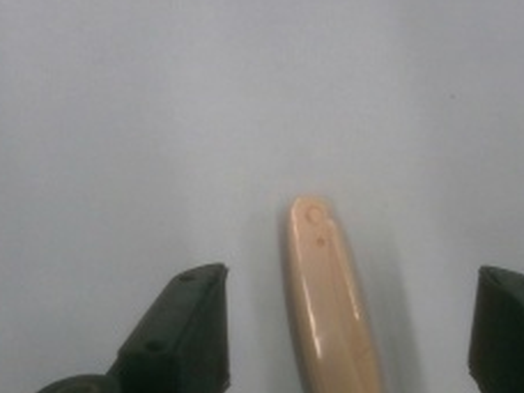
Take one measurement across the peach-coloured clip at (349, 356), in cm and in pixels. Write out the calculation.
True size: about 1.7 cm
Edges: (307, 368), (374, 350)
Size in pixels = sqrt((374 - 307)^2 + (368 - 350)^2) = 69 px
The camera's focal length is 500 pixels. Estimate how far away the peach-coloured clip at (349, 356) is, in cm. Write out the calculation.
Distance from the camera = focal length * true size / size in pixels = 500 * 1.7 / 69 = 12.3 cm
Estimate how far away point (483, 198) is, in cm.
13.8
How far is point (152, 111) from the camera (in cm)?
13.2
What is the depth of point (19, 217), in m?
0.128
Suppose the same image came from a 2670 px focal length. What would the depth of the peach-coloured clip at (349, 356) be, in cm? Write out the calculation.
Distance from the camera = focal length * true size / size in pixels = 2670 * 1.7 / 69 = 65.8 cm
